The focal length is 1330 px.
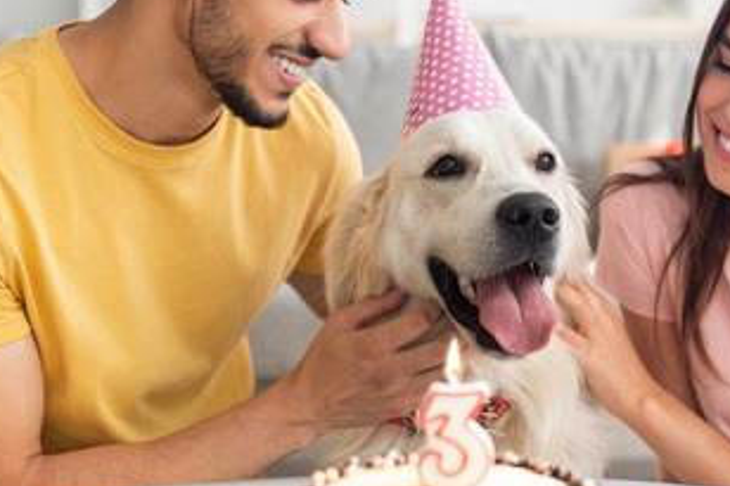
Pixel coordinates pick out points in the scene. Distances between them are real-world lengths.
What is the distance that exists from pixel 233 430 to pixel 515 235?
1.42ft

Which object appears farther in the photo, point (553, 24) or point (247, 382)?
point (553, 24)

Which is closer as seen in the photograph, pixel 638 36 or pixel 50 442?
pixel 50 442

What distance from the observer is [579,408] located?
185 cm

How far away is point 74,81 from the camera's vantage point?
166cm

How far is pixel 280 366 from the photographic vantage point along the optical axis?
297 centimetres

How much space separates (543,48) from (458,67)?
1967mm

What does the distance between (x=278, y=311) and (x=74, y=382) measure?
1.35 m

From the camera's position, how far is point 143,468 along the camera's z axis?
1.45 m

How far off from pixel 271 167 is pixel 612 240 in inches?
19.1

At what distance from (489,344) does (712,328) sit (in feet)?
1.10

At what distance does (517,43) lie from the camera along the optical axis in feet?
12.3

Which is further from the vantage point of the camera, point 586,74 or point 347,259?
point 586,74

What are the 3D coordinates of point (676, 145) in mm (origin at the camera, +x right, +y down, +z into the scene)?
(673, -209, 2830)

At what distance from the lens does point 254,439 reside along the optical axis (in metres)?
1.44

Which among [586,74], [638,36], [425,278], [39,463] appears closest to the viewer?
[39,463]

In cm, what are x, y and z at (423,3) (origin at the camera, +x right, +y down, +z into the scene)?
(28, -117, 647)

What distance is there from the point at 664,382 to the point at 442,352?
478mm

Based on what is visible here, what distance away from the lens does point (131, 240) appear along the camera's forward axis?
167 centimetres

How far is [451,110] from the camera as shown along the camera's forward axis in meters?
1.81

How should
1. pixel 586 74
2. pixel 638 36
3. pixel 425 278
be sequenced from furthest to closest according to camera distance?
pixel 638 36
pixel 586 74
pixel 425 278

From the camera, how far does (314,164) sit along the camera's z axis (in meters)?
1.89

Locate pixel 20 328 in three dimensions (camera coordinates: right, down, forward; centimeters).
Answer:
(-38, 9, 152)
